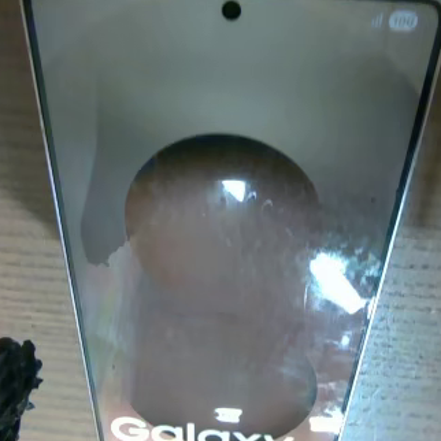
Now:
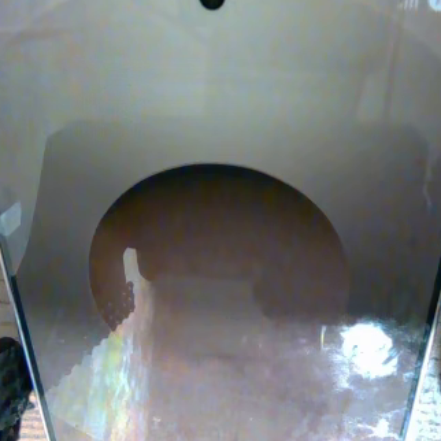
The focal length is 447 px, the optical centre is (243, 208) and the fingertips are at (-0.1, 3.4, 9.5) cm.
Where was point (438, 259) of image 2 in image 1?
[391, 210]
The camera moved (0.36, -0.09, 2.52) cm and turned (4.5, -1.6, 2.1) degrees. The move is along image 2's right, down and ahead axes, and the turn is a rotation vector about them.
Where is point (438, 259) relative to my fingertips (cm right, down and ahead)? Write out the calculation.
Same point in image 1: (391, 210)
Lens distortion: small
With the camera's turn undone = (391, 210) rotated by (-4.5, 1.6, -2.1) degrees = (406, 240)
Parallax in x = 406 − 438 = -32 px
Pixels from centre = 406 − 243 = 163 px
Depth = (focal length × move right − pixels from centre × move ahead) ÷ parallax = (447 × 0.36 − 163 × 2.52) ÷ (-32) = (160.92 − 410.76) ÷ (-32) = -249.84 ÷ (-32) = 7.8 cm
Right of the camera = (x − centre x) × depth ÷ focal length = (438 − 243) × 7.8 ÷ 447 = 3.4 cm
Down from the camera = (y − centre y) × depth ÷ focal length = (259 − 208) × 7.8 ÷ 447 = 0.9 cm
From the fingertips = (right, down, depth) − fingertips = (3.4, 0.9, 7.8) − (-0.1, 3.4, 9.5) = (3.5, -2.5, -1.7) cm
Between the fingers? no
